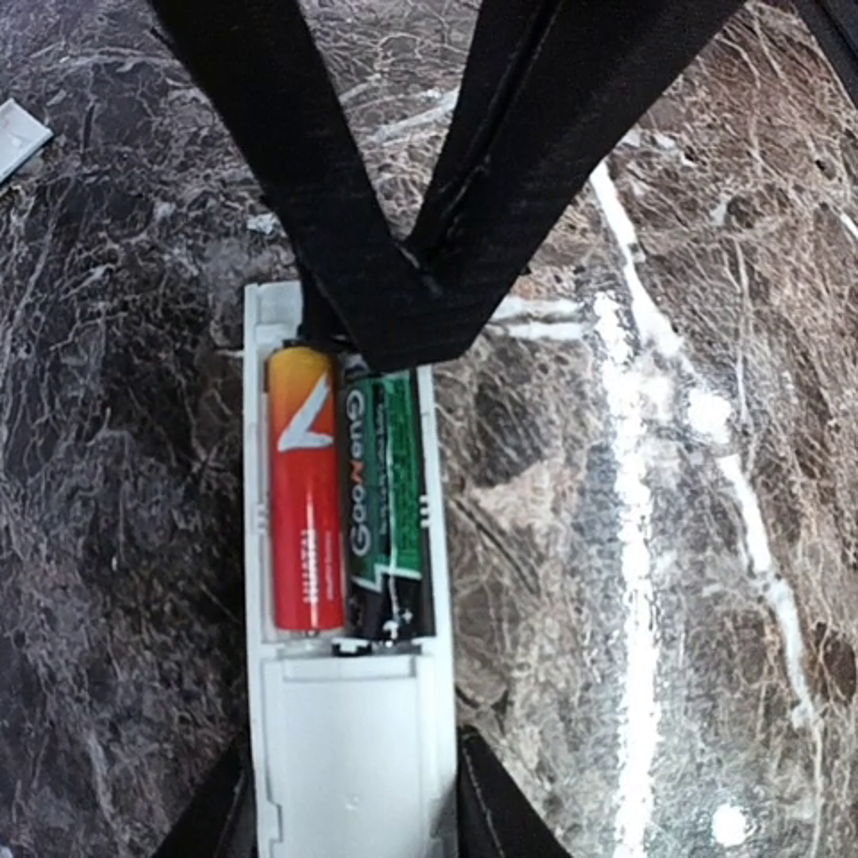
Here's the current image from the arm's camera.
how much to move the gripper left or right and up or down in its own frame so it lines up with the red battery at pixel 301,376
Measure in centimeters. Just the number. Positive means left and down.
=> (0.9, -5.7)
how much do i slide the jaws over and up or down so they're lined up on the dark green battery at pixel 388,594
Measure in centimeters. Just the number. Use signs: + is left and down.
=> (-0.4, -3.2)
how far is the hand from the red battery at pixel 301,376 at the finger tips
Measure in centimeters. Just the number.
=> 6.3
